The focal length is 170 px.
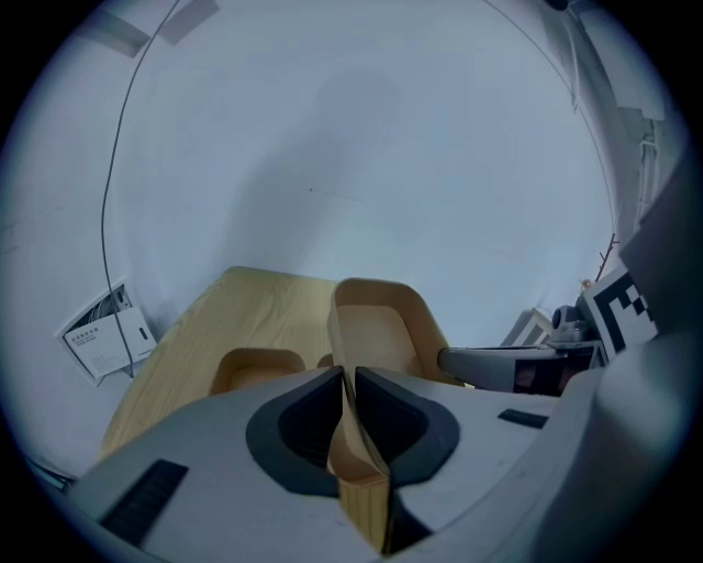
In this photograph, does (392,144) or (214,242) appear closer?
(392,144)

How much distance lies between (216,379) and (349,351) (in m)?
0.17

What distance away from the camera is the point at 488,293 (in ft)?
2.00

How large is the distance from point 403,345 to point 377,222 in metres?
0.35

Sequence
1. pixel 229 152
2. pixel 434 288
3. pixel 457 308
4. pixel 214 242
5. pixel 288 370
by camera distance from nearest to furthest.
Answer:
1. pixel 288 370
2. pixel 229 152
3. pixel 214 242
4. pixel 434 288
5. pixel 457 308

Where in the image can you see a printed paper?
(103, 337)

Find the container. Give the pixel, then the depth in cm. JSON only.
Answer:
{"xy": [385, 329], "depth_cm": 17.9}

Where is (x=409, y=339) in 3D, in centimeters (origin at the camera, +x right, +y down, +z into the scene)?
(6.6, 6.6, 17.8)

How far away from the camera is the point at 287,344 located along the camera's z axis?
0.883ft

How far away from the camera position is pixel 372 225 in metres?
0.44

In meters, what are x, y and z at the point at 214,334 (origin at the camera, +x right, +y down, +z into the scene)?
(-0.241, 0.094, 0.236)

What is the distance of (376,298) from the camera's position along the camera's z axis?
0.19 m

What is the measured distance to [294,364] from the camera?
8.40 inches

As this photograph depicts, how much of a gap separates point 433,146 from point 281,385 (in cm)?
56.0

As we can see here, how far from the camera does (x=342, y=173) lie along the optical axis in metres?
0.37

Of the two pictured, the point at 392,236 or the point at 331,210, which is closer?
the point at 331,210

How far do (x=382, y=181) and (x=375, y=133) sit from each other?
0.410 ft

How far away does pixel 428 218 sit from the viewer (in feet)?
1.45

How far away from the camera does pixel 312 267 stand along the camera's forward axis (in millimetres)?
474
